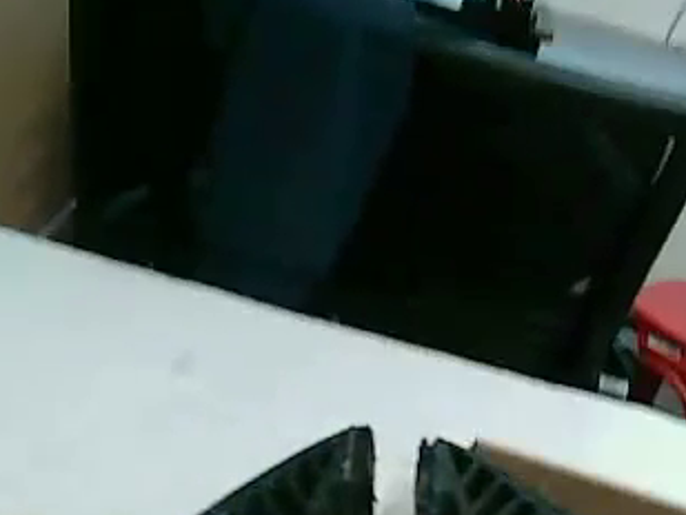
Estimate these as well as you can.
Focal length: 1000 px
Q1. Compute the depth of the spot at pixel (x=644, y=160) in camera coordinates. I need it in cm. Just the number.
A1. 80.2

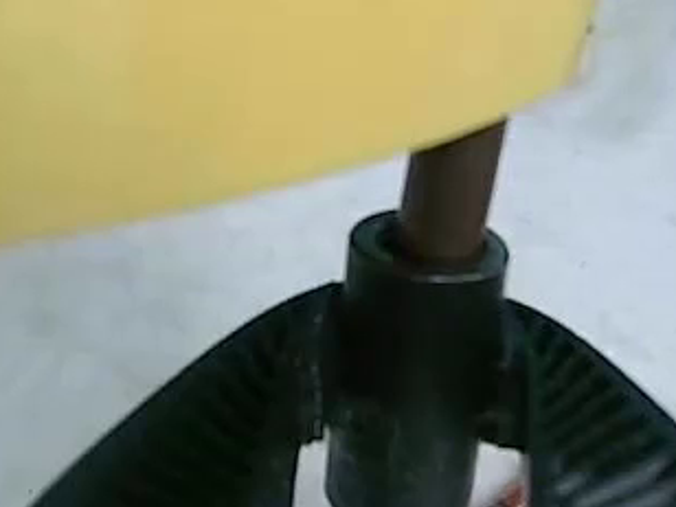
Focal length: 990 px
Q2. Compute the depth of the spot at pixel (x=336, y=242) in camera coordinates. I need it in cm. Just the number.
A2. 30.2

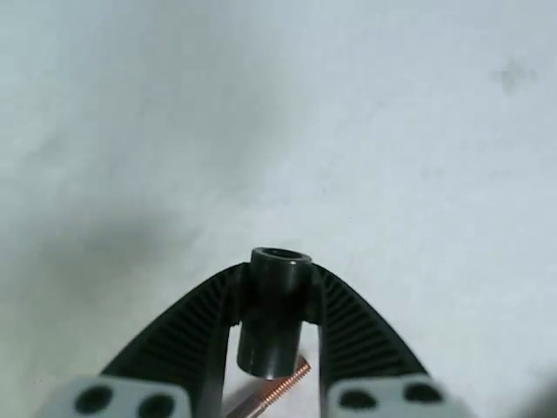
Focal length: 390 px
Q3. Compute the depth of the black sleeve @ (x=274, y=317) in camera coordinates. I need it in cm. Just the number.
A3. 12.0

